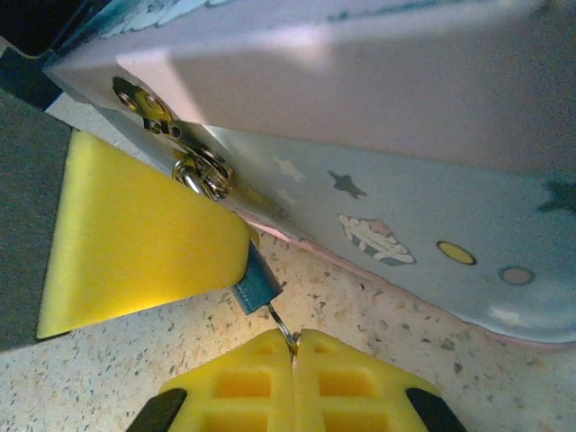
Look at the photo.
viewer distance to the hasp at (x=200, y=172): 92 mm
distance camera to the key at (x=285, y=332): 89 mm
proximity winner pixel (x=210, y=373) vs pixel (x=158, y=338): Pixel (x=210, y=373)
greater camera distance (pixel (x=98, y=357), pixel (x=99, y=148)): Pixel (x=98, y=357)
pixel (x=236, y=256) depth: 79 mm
